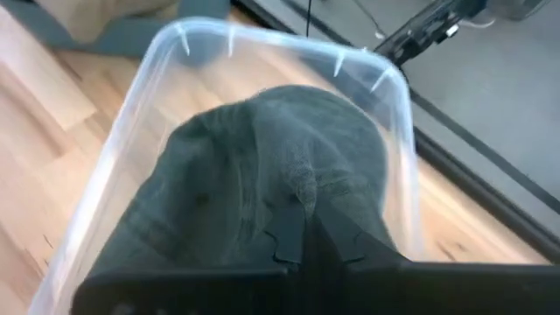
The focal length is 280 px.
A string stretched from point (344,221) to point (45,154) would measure 14 inches.
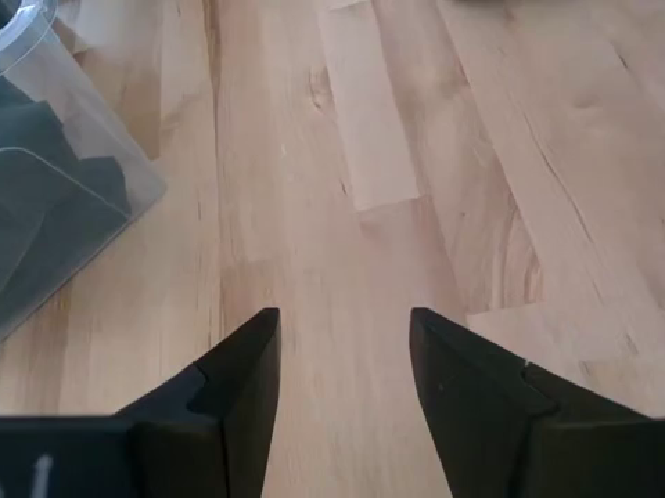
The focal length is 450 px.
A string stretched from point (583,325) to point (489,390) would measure 8 inches.
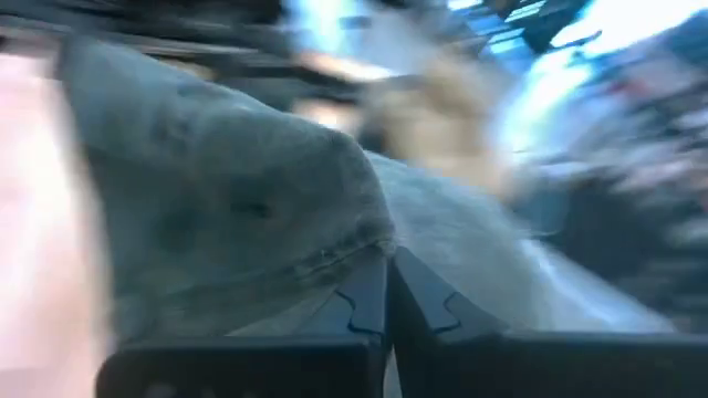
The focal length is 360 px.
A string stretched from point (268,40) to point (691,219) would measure 91 inches.
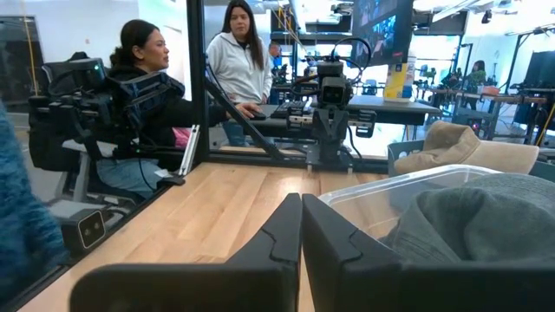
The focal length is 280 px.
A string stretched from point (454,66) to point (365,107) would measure 186 inches.
